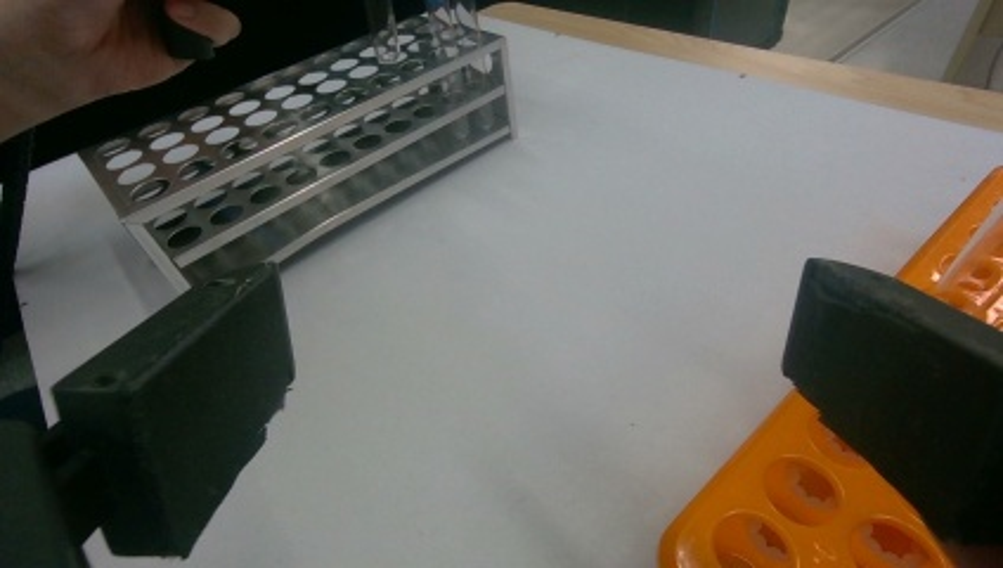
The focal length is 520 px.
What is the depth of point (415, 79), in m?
0.304
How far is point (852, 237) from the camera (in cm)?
26.4
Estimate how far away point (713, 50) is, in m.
0.494
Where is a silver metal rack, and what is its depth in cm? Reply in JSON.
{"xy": [237, 152], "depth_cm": 26.7}
